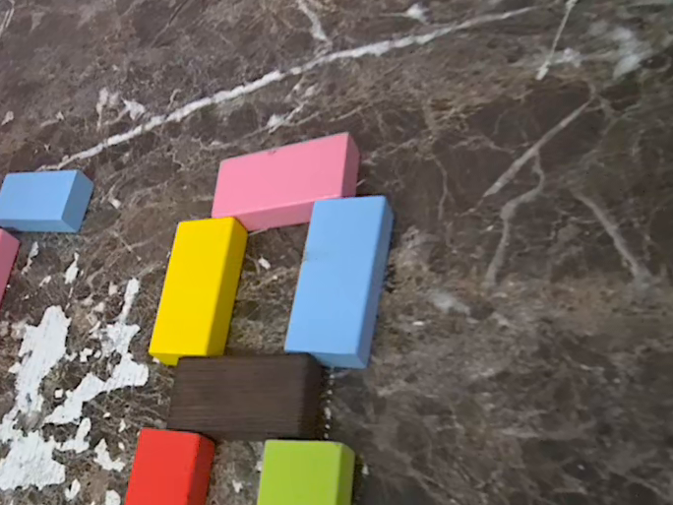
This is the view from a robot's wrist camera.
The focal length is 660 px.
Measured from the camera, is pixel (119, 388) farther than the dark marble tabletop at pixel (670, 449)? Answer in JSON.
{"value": true}
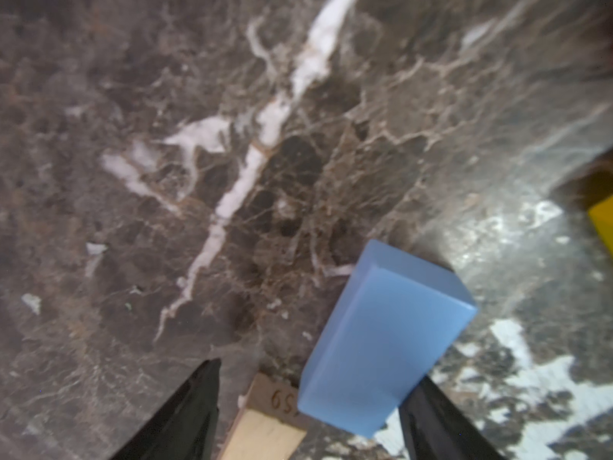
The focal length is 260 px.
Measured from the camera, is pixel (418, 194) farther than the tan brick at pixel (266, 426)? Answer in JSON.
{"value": false}
